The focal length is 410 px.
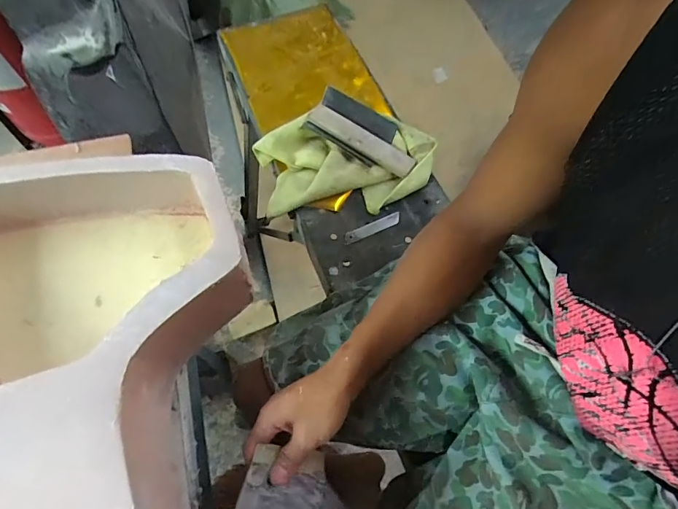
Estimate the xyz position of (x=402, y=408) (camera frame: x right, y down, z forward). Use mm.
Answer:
(72, 175, 465)

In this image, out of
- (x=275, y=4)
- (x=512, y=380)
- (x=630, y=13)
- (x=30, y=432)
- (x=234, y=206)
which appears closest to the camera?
(x=630, y=13)

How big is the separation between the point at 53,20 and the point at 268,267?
2.844 ft

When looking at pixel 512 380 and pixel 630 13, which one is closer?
pixel 630 13

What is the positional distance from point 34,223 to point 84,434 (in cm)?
31.2

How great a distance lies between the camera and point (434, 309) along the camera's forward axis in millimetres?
481

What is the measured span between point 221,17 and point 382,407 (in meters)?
1.90

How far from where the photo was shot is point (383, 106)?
74.6 cm

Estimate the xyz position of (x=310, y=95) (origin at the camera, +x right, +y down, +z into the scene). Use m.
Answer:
(-0.055, -0.305, 0.786)

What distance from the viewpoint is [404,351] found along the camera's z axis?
1.514ft

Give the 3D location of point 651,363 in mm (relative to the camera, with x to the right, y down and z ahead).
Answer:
(216, 75, 283)

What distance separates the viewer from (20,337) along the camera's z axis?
1.510 ft

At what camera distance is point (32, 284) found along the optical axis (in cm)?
48.3

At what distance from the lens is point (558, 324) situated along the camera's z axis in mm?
376

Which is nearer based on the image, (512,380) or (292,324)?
(512,380)

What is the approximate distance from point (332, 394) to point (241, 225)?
3.501 ft

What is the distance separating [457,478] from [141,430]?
0.33 meters

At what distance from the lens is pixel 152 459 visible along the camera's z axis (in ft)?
1.29

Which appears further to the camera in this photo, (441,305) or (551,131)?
(441,305)

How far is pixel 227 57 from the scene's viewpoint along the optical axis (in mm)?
887

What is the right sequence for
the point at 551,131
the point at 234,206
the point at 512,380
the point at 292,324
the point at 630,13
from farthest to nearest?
1. the point at 234,206
2. the point at 292,324
3. the point at 512,380
4. the point at 551,131
5. the point at 630,13

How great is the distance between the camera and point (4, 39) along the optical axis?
1132 millimetres

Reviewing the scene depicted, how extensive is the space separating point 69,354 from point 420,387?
401 millimetres
